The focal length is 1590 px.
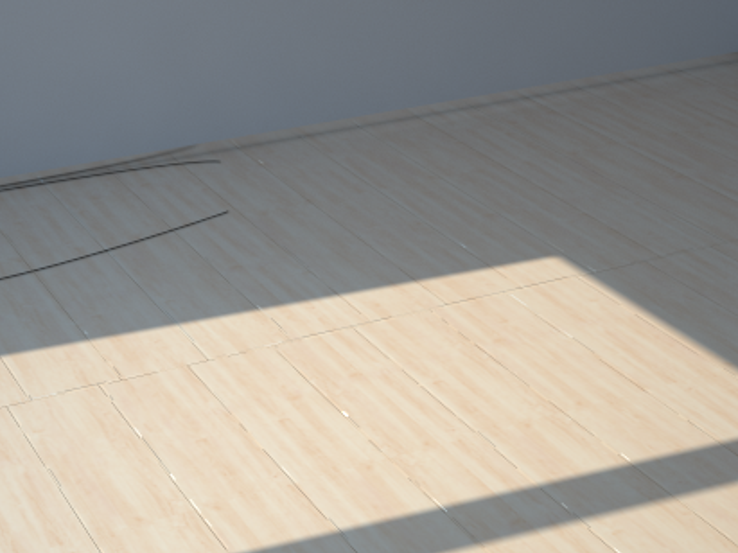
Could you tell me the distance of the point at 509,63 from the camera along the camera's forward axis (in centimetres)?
638

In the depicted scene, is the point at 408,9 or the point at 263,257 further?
the point at 408,9

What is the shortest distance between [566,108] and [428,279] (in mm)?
1752

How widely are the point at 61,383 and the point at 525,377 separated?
1232 millimetres

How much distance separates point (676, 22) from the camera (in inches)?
263

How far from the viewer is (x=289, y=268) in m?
4.92

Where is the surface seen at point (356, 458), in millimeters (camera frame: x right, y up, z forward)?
(-30, -442, 3836)

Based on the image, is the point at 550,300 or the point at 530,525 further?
the point at 550,300

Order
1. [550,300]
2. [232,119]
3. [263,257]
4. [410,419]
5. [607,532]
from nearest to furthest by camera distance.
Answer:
[607,532], [410,419], [550,300], [263,257], [232,119]

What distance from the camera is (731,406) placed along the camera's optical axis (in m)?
4.05

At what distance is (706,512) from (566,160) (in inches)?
94.1

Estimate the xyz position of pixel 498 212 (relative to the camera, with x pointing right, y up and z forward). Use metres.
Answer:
(0.43, 0.21, 5.32)

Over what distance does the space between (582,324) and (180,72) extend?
1.98 metres

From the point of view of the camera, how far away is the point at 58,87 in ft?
18.3

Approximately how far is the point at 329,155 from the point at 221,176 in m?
0.43

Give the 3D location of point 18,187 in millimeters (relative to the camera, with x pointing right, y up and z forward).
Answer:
(-1222, 306, 5606)

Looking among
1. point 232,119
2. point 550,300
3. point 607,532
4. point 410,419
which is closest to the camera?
point 607,532

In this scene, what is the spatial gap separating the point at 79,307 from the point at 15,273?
35cm

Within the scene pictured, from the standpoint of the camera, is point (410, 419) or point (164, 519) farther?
point (410, 419)

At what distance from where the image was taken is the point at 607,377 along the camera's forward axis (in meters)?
4.21

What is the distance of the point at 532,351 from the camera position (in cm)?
436

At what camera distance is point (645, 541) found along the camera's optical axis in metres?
3.48

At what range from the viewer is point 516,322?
4534mm
